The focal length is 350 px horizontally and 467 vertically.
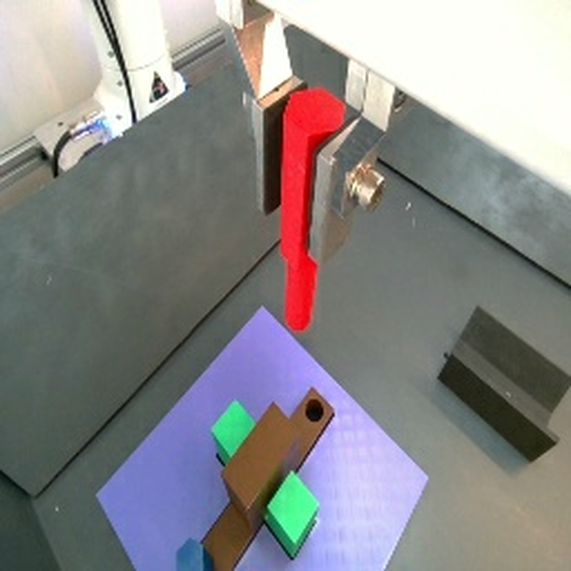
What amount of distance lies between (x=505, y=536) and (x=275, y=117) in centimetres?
40.9

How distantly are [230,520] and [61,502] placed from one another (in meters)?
0.21

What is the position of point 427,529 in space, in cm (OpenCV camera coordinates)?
(15.6, 19.1, 36.4)

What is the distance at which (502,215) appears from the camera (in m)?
0.55

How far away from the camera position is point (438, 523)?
0.37 meters

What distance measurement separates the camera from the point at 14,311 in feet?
1.18

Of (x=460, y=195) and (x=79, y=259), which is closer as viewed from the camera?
(x=79, y=259)

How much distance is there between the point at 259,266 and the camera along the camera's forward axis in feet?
1.75

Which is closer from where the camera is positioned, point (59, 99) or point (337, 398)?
point (337, 398)

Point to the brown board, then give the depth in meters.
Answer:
[268,465], 0.267 meters

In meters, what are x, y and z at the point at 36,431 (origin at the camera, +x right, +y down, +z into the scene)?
(-0.261, 0.116, 0.373)

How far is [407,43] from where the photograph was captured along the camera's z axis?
0.07 m

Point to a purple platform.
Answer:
(369,480)

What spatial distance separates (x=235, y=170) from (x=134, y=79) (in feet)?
0.64

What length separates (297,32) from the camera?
0.56 m

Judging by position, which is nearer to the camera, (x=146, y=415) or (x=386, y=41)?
(x=386, y=41)

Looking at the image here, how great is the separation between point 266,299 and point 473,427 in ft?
0.95

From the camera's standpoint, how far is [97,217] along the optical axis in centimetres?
40.6

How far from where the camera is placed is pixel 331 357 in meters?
0.46
